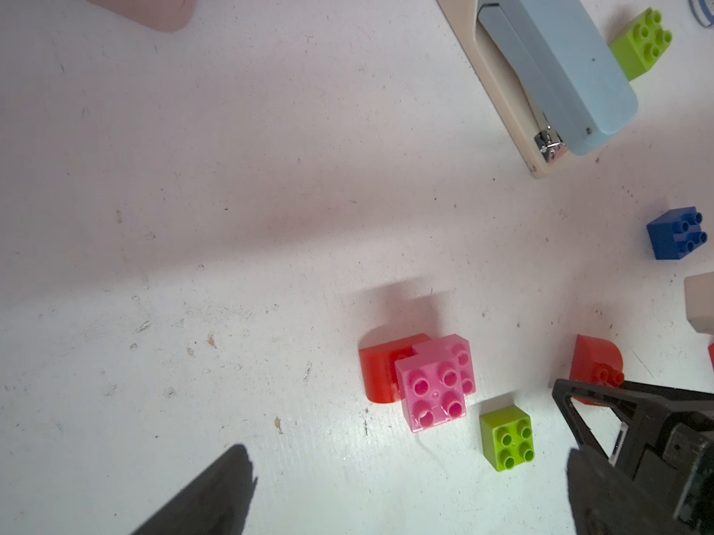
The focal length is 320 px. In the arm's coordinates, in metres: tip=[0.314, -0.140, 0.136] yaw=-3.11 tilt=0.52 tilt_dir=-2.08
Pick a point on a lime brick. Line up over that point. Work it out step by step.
Lime brick: pixel (504, 424)
Spot straight below the gripper: (351, 359)
Offset right in the image ≈ 0.105 m
Offset up in the image ≈ -0.046 m
Image right, in the arm's axes = (cos(yaw), sin(yaw)) = (cos(-3.11), sin(-3.11)) = (-1.000, -0.032)
Image up, in the arm's axes = (-sin(yaw), cos(yaw)) = (0.032, -1.000)
Move = offset right * image right + offset up * image up = 0.105 * (-1.000, -0.032) + (-0.046) * (0.032, -1.000) = (-0.106, 0.043) m
Target = tip + move = (0.314, -0.140) + (-0.106, 0.043) = (0.208, -0.097) m
Distance to move = sqrt((-0.106)^2 + 0.043^2) = 0.114 m
Lined up to begin with (within 0.02 m)? 0.114 >= 0.02, so no
